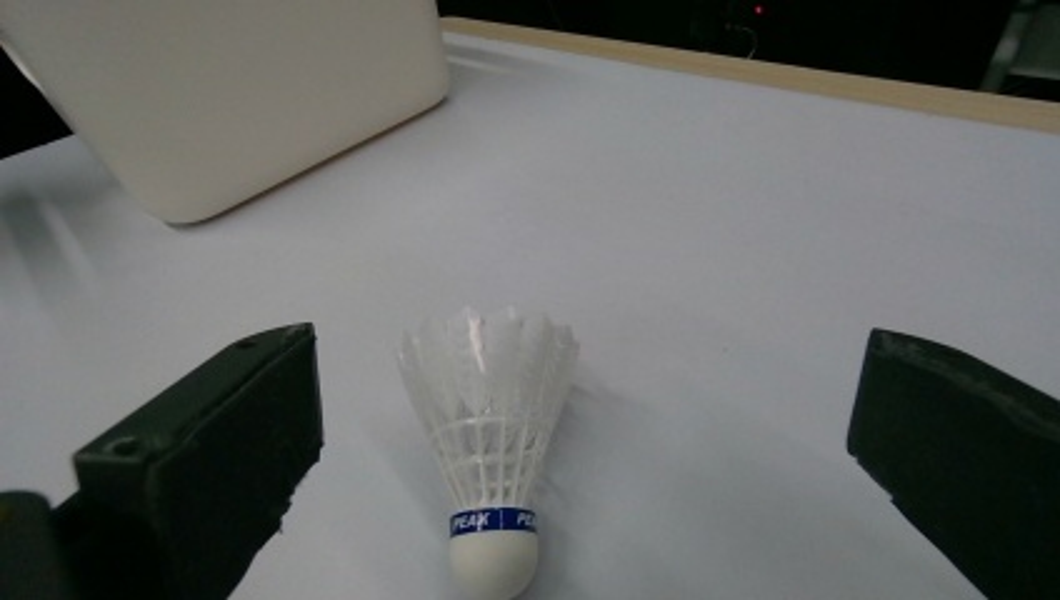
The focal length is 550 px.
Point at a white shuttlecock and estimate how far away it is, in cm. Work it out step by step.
Location: (488, 366)
Opposite edges: (450, 553), (495, 314)
Apparent size = √((495 - 450)² + (553 - 314)²) = 243 px
Physical size ≈ 7.0 cm
Depth = focal length × physical size / apparent size = 550 × 7.0 / 243 = 15.8 cm
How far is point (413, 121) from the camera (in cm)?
42.4
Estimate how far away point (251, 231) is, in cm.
33.8
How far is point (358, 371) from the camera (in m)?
0.237
